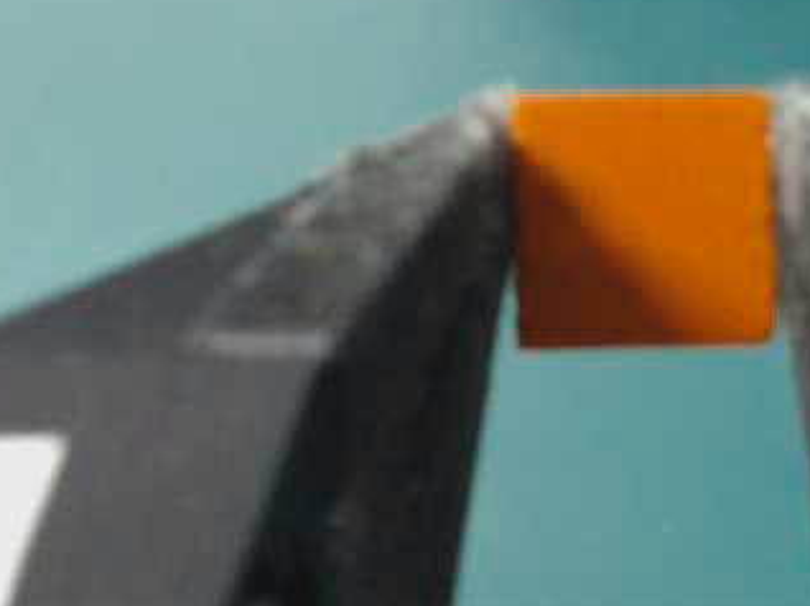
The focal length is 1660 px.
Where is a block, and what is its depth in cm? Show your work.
Pixel: (645, 222)
Edges: (641, 93), (647, 345)
Apparent size = sqrt((647 - 641)^2 + (345 - 93)^2) = 252 px
Real size ≈ 2.4 cm
Depth = focal length * real size / apparent size = 1660 * 2.4 / 252 = 15.8 cm
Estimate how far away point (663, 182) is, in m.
0.154
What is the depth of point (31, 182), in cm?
37.7
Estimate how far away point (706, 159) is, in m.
0.154
